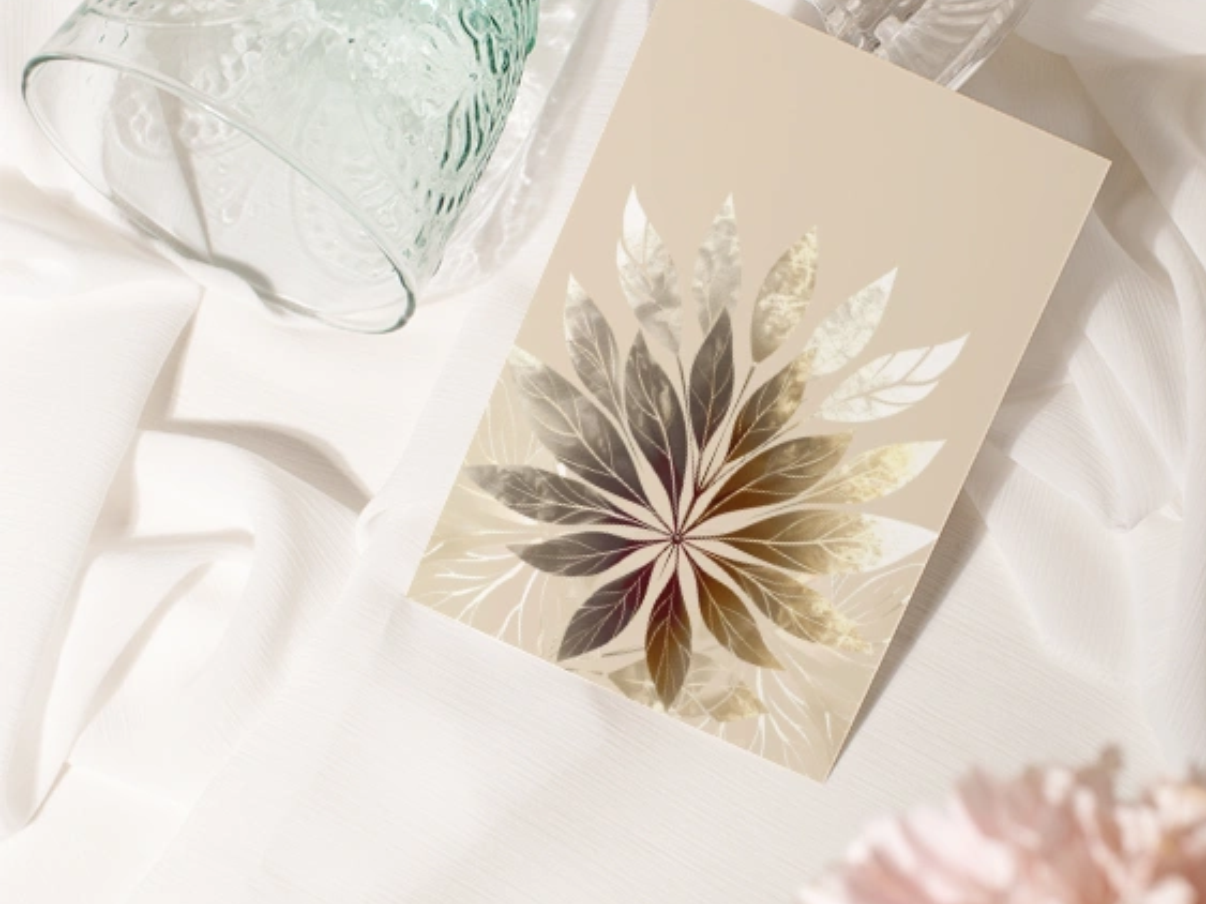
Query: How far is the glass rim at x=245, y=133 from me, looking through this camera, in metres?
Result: 0.436
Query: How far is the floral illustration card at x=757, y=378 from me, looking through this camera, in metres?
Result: 0.425
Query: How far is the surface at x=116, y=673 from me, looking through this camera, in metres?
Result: 0.462
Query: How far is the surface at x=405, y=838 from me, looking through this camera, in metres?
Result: 0.438
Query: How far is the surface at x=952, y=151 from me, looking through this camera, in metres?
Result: 0.416
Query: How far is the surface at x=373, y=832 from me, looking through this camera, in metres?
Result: 0.438
